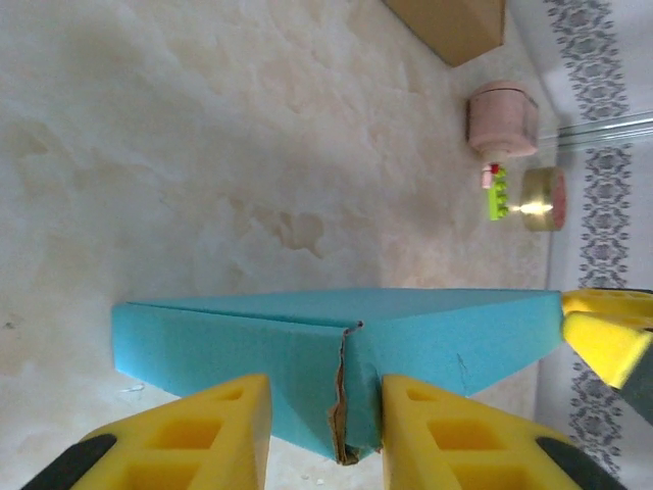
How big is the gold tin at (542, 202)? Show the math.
Actual size ≈ 9.2 cm
Endpoints: (542, 167), (542, 230)
Size in pixels = 230 - 167 = 63 px
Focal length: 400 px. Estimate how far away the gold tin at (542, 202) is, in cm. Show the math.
Distance = focal length * actual size / size in pixels = 400 * 9.2 / 63 = 58.4 cm
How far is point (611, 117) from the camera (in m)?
0.746
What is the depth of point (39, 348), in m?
0.152
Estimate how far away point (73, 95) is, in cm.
16.0
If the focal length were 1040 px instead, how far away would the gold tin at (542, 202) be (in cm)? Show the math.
Distance = focal length * actual size / size in pixels = 1040 * 9.2 / 63 = 151.9 cm
